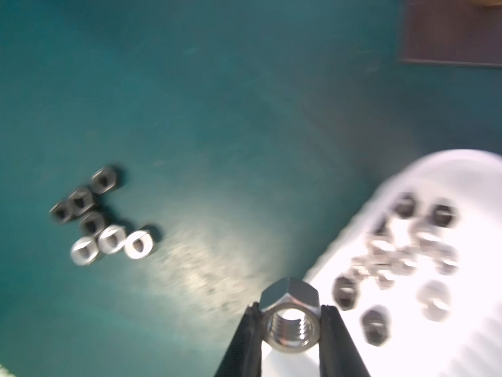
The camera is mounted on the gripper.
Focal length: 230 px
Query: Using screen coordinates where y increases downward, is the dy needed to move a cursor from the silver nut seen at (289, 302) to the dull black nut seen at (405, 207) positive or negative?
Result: negative
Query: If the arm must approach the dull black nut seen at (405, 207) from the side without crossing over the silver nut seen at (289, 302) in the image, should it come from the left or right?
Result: right
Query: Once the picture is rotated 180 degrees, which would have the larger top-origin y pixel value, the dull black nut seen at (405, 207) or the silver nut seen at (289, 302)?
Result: the dull black nut
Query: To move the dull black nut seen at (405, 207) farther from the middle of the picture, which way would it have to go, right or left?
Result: right
